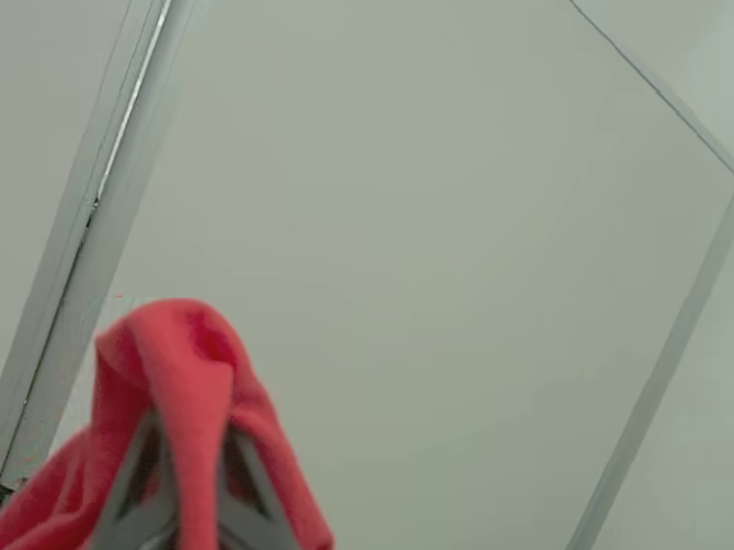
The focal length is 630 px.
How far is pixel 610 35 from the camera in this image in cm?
93.2

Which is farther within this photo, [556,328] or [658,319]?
[658,319]

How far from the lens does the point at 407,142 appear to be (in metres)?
0.774

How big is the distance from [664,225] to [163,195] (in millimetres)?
809

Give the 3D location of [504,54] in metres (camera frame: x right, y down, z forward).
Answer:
(0.152, -0.251, 0.836)

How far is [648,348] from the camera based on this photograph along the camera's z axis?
1.161m

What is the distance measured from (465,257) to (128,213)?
44.8cm

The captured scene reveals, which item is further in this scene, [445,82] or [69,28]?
[445,82]

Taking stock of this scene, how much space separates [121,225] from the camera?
0.578 metres

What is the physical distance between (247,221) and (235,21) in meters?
0.186

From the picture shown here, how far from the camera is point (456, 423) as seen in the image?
91.5 centimetres

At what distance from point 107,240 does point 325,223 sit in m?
0.247

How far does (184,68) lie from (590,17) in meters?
0.543

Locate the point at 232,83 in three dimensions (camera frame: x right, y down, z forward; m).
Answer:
(-0.129, -0.183, 0.627)

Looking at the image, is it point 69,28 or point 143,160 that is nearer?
point 69,28

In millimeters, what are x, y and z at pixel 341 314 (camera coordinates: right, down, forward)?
(-29, 47, 757)

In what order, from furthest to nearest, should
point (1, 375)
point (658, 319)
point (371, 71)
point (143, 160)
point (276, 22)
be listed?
point (658, 319)
point (371, 71)
point (276, 22)
point (143, 160)
point (1, 375)

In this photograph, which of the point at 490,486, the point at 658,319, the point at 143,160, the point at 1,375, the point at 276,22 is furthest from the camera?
the point at 658,319

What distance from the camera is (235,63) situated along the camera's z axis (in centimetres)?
62.6

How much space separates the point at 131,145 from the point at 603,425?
903 millimetres

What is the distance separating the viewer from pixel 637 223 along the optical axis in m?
1.068

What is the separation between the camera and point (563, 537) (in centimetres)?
113.5

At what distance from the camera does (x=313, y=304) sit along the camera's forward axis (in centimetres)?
72.9
